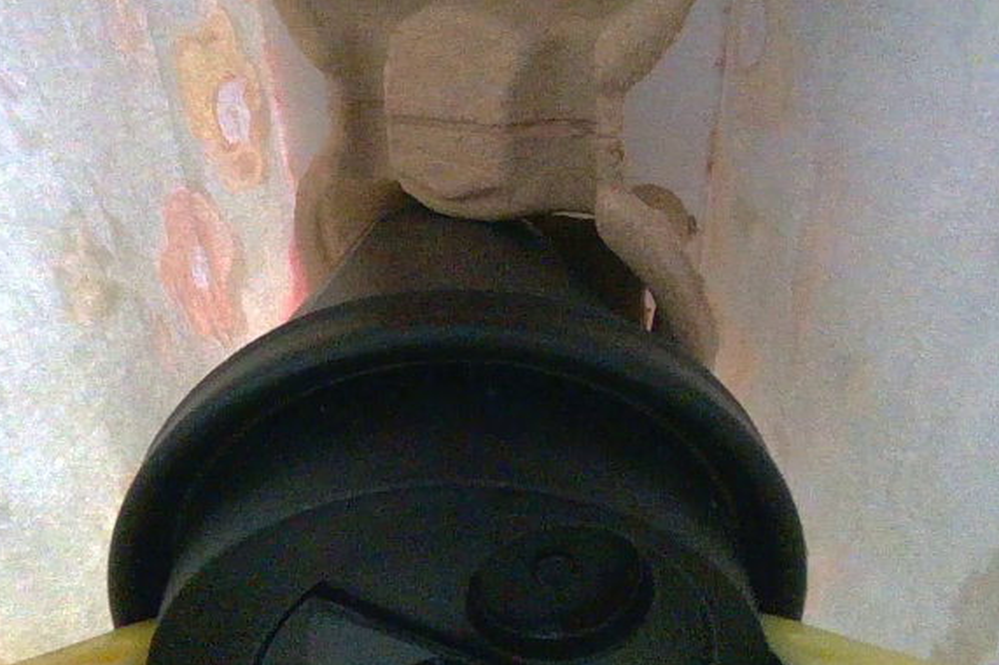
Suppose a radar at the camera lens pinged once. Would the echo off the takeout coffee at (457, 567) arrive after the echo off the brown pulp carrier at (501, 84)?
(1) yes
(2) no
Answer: (2)
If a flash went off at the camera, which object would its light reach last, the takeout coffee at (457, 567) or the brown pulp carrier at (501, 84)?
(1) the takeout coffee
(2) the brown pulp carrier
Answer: (2)
